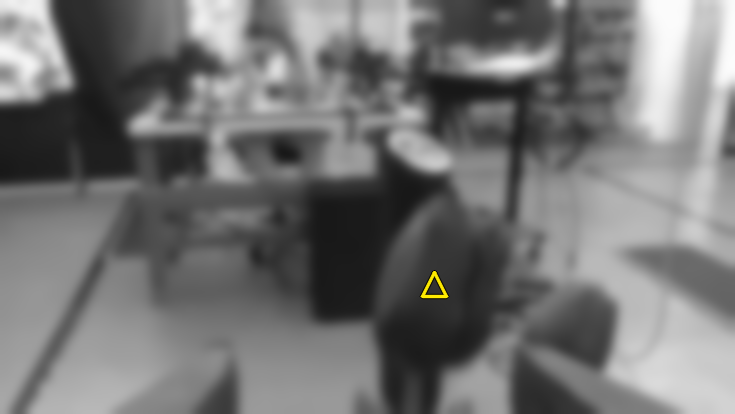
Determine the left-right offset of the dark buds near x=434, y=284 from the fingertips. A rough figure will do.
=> right 0.02 m
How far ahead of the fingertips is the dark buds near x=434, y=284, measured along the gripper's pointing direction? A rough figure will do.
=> approximately 0.06 m
